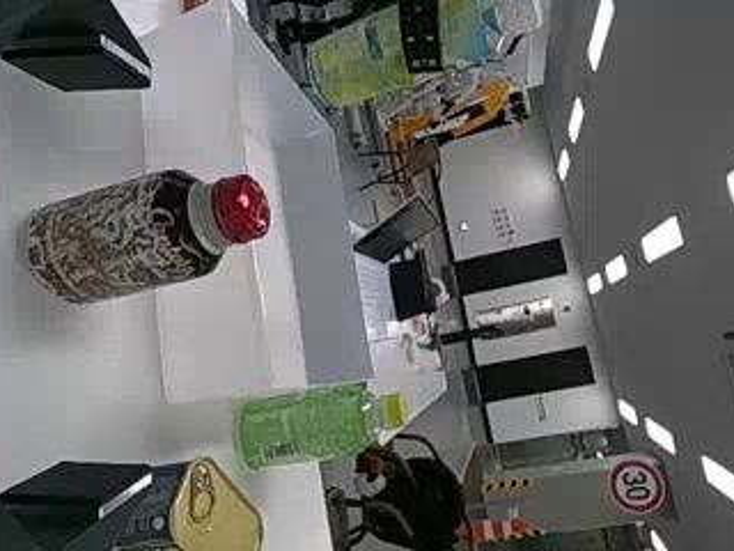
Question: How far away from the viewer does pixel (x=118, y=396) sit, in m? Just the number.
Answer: 0.335

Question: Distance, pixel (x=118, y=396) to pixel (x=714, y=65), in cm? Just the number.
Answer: 416.0

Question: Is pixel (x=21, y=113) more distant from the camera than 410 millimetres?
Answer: No.

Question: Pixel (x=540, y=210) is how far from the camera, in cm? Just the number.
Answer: 817.4

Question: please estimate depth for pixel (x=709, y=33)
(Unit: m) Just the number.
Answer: 3.224

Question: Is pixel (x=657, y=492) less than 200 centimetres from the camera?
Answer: No.

